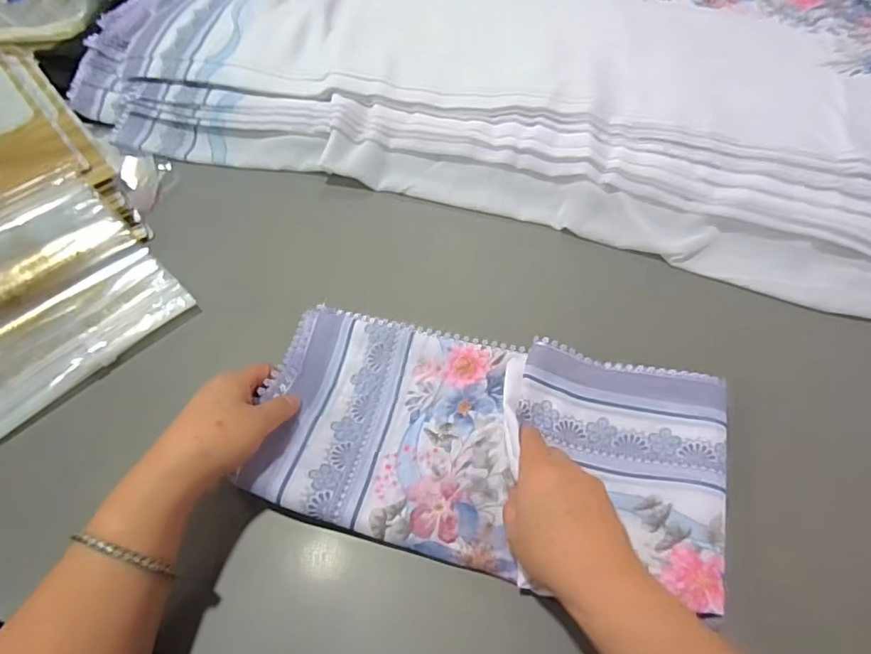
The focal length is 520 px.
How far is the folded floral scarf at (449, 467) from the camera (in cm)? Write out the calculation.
Edges: (259, 399), (725, 504)
Actual span: about 37.7 cm
Span in pixels = sqrt((725 - 259)^2 + (504 - 399)^2) = 478 px
Distance = focal length * actual span / span in pixels = 520 * 37.7 / 478 = 41.0 cm
